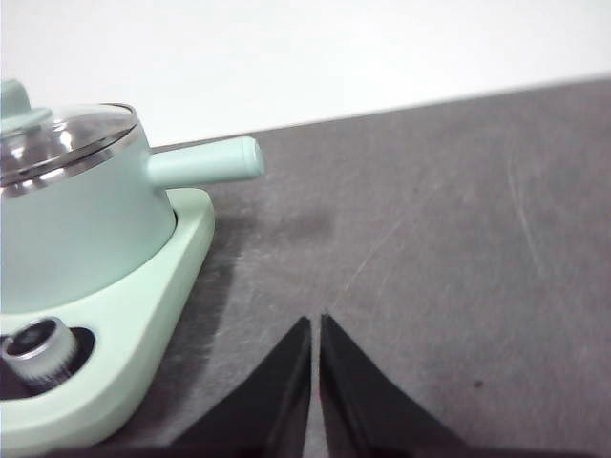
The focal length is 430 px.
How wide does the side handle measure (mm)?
Approximately 28 mm
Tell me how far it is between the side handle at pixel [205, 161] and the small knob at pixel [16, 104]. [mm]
Approximately 128 mm
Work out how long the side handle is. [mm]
Approximately 83 mm
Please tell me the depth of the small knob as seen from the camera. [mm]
Approximately 287 mm
